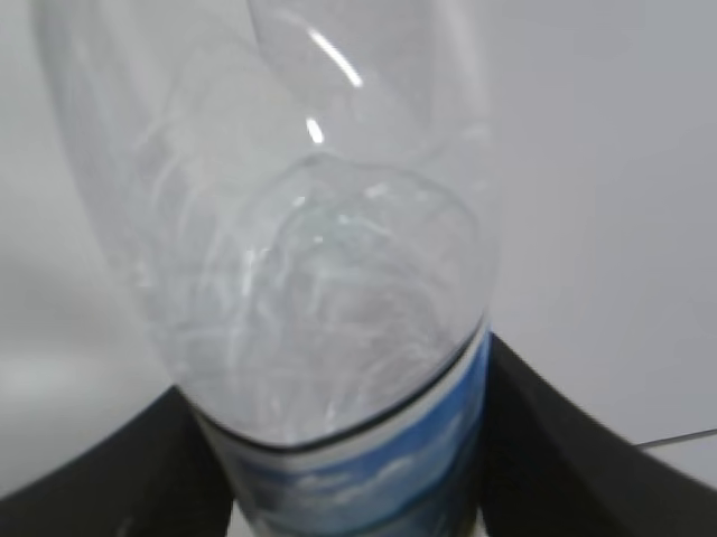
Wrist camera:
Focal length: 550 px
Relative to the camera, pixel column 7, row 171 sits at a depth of 0.17 m.
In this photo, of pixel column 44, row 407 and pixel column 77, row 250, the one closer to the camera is pixel column 44, row 407.
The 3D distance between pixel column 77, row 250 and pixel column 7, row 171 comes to 0.03 m.
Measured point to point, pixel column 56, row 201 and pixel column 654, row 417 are 0.30 m apart.
